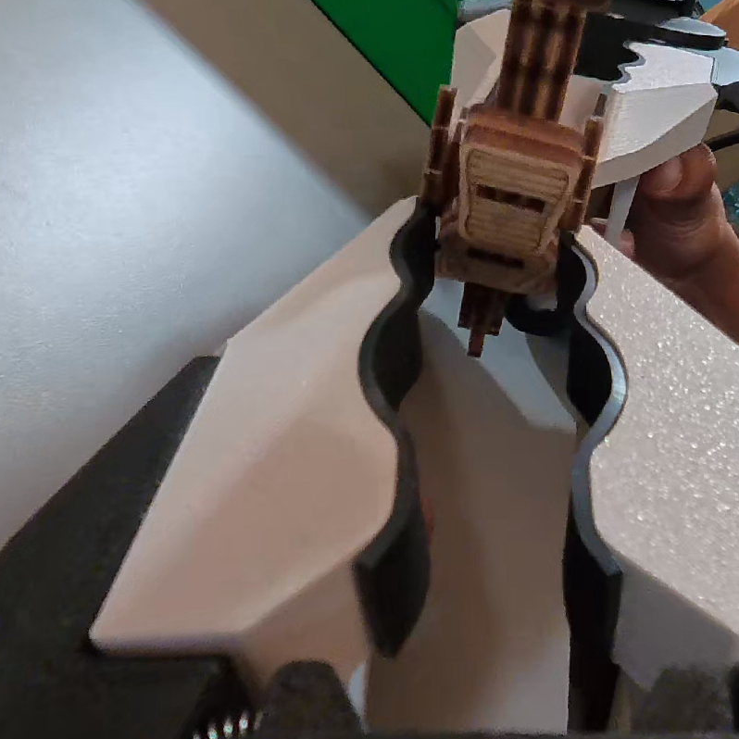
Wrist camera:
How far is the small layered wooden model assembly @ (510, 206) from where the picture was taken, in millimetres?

around 117 mm

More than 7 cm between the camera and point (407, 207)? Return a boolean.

true

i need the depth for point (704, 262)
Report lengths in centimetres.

around 28.6 cm

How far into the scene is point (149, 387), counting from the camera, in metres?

around 0.179 m

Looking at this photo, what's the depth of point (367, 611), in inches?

around 2.9 in

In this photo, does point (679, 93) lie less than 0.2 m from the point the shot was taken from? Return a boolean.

true

